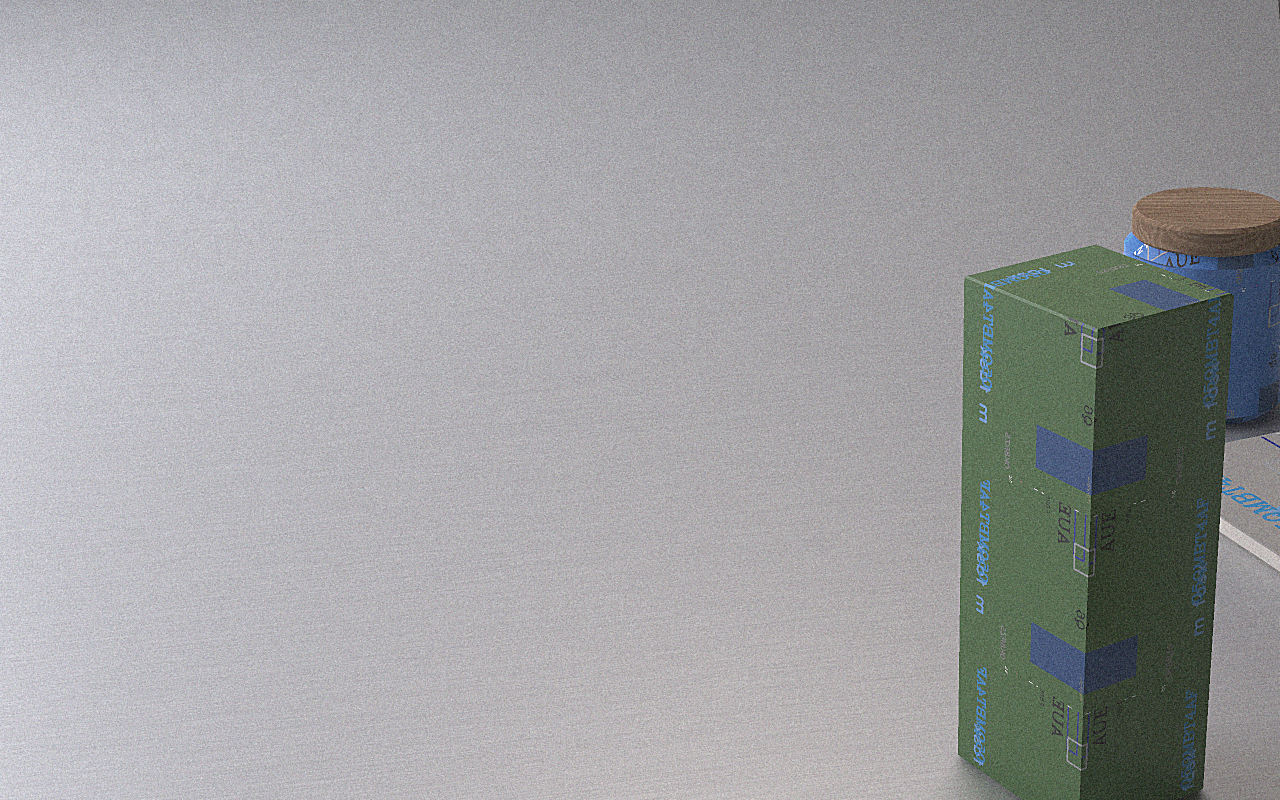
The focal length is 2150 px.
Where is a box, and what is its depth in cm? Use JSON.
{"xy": [1090, 524], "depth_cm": 73.7}
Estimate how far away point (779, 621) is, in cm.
95.3
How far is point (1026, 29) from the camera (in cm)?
204.4
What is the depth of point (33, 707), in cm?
91.0
